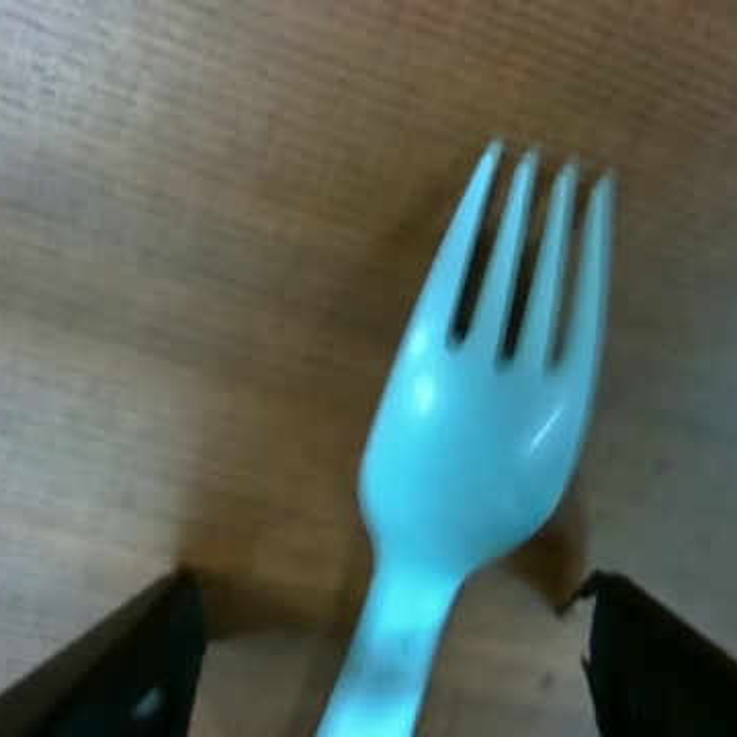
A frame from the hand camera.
The separation between the fingertips and the white plastic fork at (x=484, y=416) measures 0.034m.
